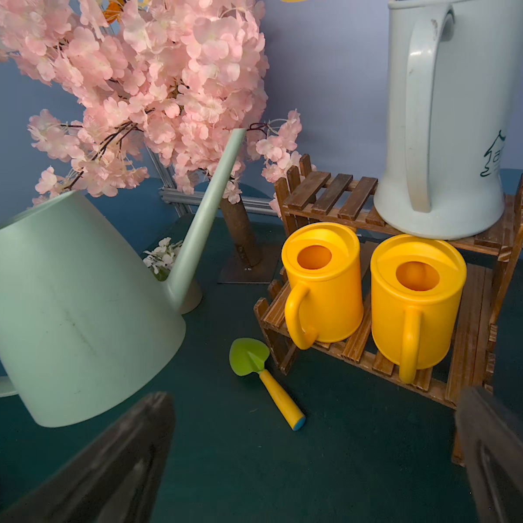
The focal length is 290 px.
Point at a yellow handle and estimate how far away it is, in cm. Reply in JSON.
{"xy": [267, 380], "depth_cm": 50.3}
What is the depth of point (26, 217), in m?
0.230
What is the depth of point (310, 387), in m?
0.511
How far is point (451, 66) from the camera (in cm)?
23.2
